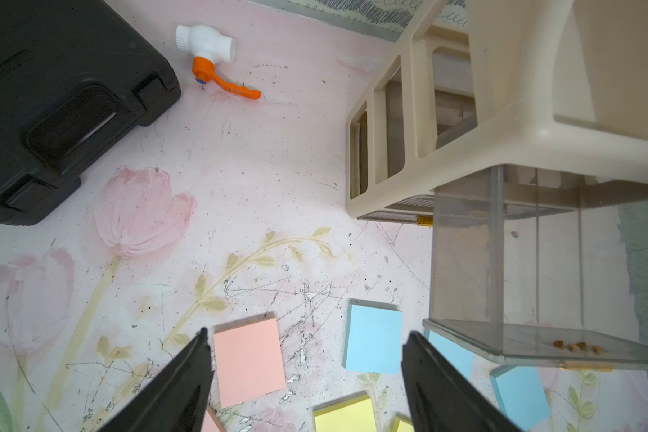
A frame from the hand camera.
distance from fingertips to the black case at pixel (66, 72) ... 0.348 meters
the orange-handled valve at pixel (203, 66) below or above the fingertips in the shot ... Above
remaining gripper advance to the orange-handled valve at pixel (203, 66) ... 0.309 meters
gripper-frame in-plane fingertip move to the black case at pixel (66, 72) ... Left: 0.251 meters, up: 0.094 meters
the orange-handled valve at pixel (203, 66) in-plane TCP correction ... Left: 0.140 meters, up: 0.102 meters
